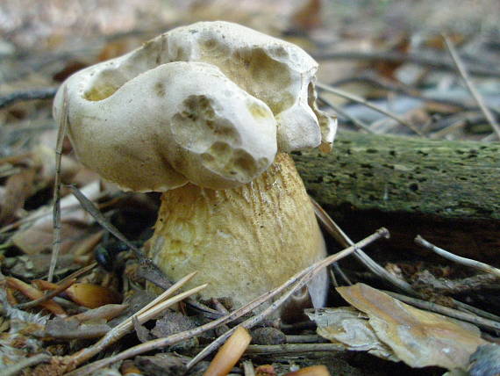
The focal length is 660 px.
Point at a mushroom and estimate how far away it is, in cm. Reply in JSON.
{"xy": [211, 150], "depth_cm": 12.7}
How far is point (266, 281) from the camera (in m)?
0.14
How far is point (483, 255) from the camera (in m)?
0.16
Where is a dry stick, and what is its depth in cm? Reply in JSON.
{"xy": [277, 303], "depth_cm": 14.0}
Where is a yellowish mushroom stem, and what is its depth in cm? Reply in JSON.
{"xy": [240, 235], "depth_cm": 14.4}
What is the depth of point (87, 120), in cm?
13.4
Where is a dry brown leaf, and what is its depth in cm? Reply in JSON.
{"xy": [414, 329], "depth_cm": 13.3}
